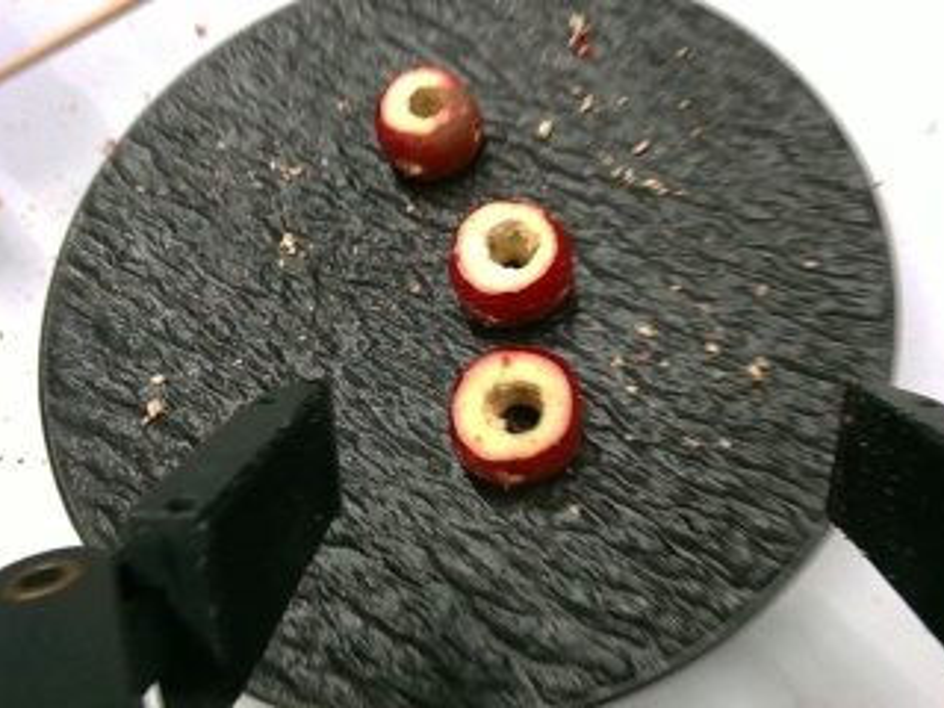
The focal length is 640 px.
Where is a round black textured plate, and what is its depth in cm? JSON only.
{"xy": [538, 597], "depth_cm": 13.4}
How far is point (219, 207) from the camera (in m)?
0.182
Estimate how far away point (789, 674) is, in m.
0.140
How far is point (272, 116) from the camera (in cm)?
19.0
